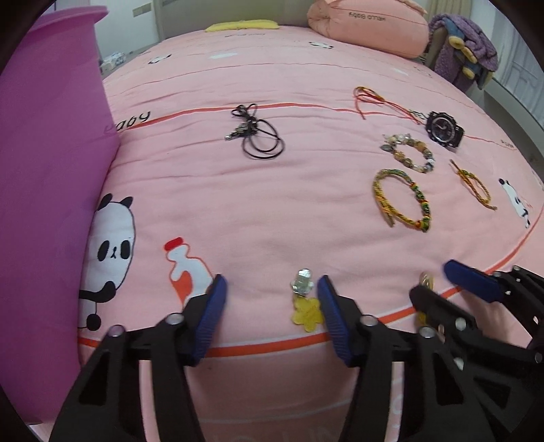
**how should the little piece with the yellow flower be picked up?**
gently, with a light pinch

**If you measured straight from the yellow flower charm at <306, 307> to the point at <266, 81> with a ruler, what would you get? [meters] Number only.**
0.328

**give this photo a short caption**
gripper reaching for trinkets on a bed

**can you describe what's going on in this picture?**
a black gripper is reaching over a bed with a pink, cartoon-print sheet, close to a small trinket. several bracelets and bands are scattered across the sheet, with a big purple object along the left side. a pink pillow and what looks like a soft toy are at the far end.

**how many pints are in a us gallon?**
8 pints

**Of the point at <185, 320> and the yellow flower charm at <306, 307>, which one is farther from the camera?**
yellow flower charm at <306, 307>

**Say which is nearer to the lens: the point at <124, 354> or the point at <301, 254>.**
point at <124, 354>

